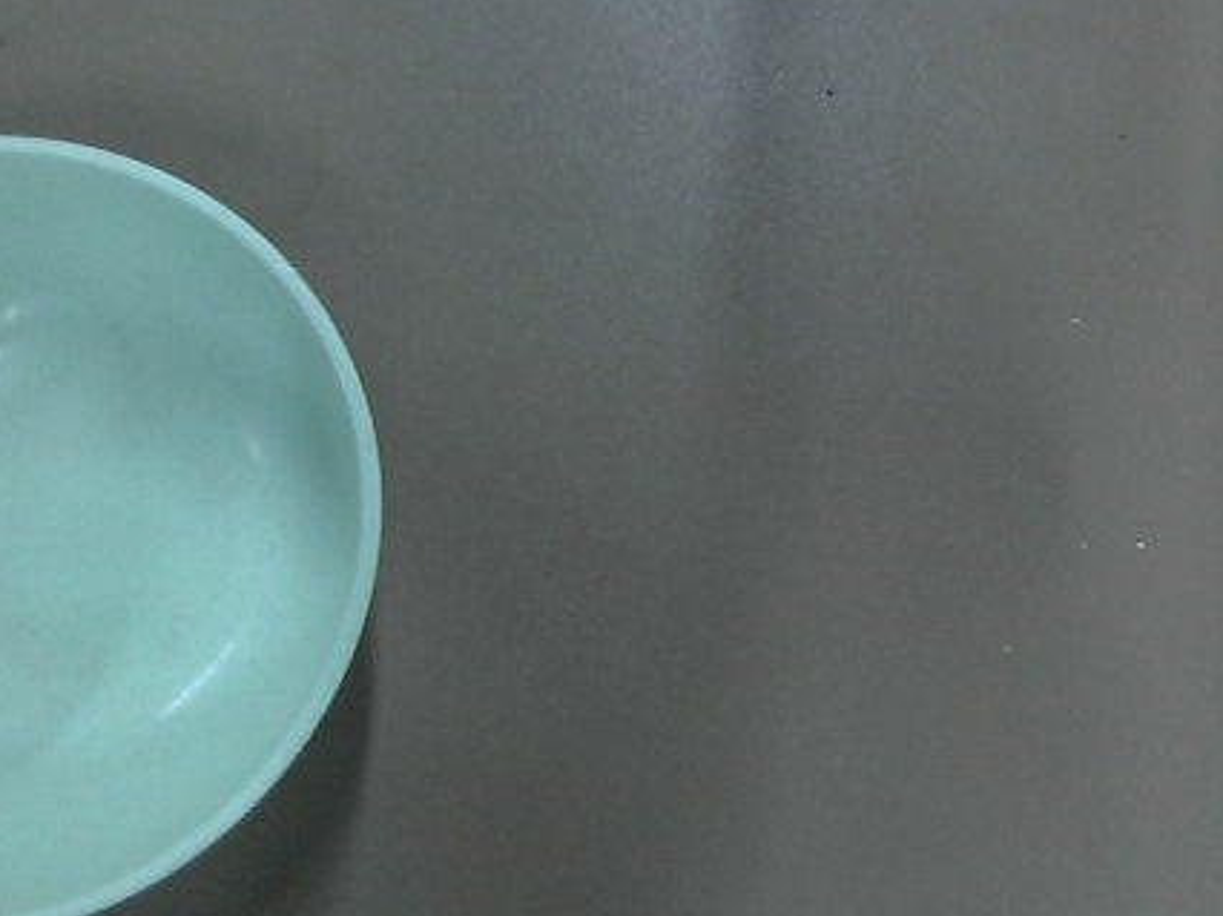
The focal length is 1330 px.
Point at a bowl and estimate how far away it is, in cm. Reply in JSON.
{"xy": [116, 460], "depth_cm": 27.6}
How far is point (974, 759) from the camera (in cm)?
28.7
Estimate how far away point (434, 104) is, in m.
0.30
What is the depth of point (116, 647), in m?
0.27
